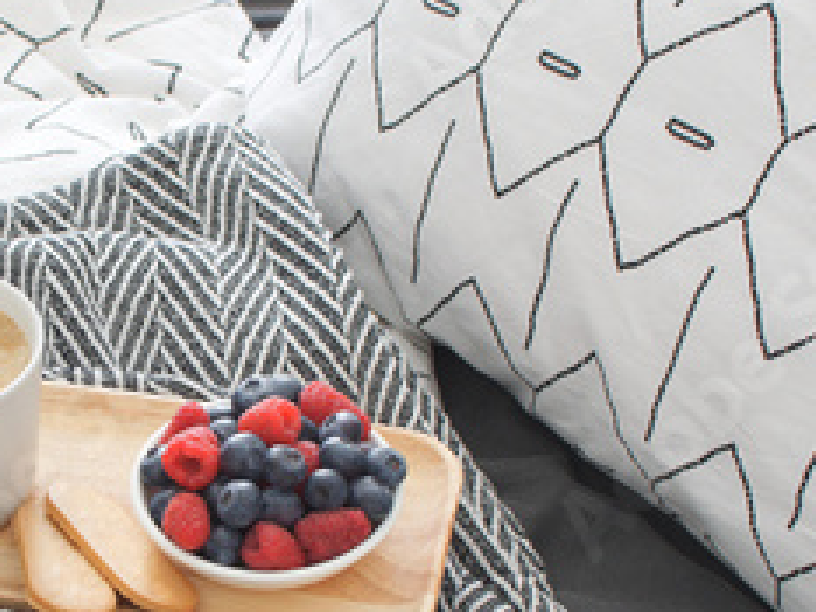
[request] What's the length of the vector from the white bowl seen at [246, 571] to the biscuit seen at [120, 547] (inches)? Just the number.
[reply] 1.9
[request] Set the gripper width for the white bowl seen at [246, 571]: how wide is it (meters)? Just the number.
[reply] 0.083
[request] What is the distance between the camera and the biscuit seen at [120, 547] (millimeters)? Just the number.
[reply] 786
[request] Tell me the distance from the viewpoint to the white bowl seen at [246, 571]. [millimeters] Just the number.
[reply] 769
